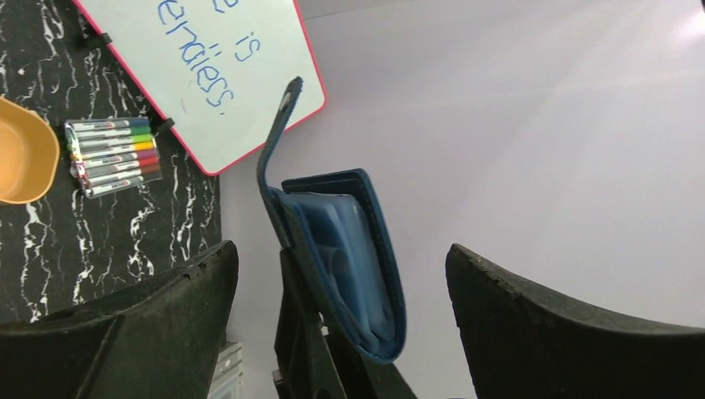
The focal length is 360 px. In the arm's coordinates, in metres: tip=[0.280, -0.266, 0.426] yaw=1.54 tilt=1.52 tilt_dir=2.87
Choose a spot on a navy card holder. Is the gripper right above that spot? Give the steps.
Navy card holder: at (324, 211)
Spot straight below the gripper: (340, 245)
Gap right in the picture ≈ -0.020 m
Gap up in the picture ≈ 0.006 m
Picture right, in the arm's axes = (cos(yaw), sin(yaw)) = (cos(1.54), sin(1.54)) = (0.031, 1.000)
Picture up, in the arm's axes = (-sin(yaw), cos(yaw)) = (-1.000, 0.031)
Move = gap right · picture right + gap up · picture up = -0.020 · (0.031, 1.000) + 0.006 · (-1.000, 0.031) = (-0.007, -0.020) m
New position = tip + move = (0.280, -0.266) + (-0.007, -0.020) = (0.273, -0.286) m
Length of the move = √((-0.007)² + (-0.020)²) = 0.021 m
Lined up (within 0.02 m)? 0.021 ≥ 0.02, so no
